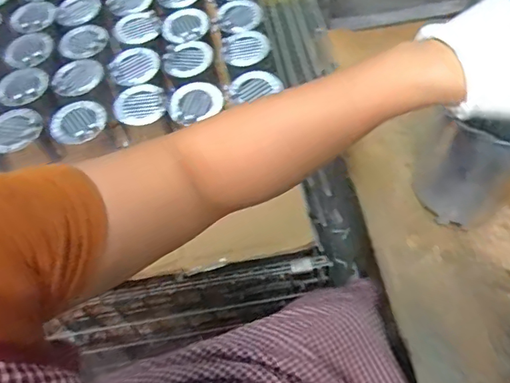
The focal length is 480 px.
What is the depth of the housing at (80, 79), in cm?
86.2
